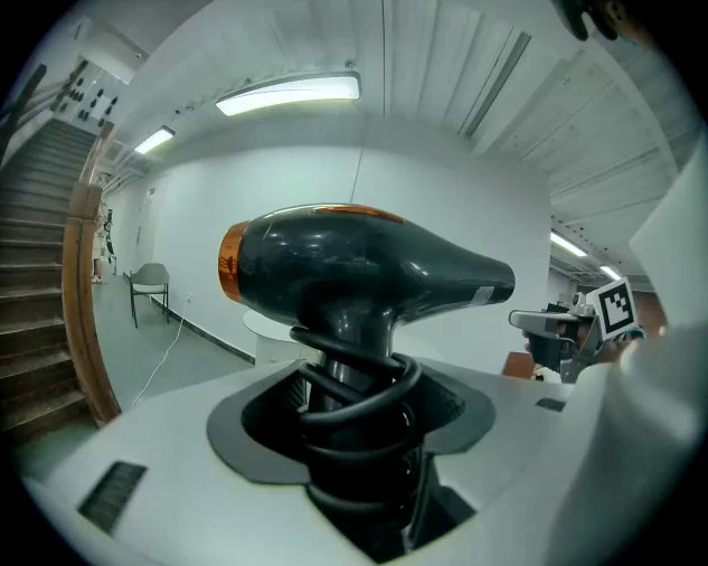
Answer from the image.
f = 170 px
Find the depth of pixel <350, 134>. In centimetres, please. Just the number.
120.3

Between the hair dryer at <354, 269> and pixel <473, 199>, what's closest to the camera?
hair dryer at <354, 269>

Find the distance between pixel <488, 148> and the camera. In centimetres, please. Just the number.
105.7

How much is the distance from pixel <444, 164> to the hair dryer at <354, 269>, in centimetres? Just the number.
161.4

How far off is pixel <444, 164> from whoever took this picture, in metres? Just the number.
1.135

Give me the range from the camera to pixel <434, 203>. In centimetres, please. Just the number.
117.7

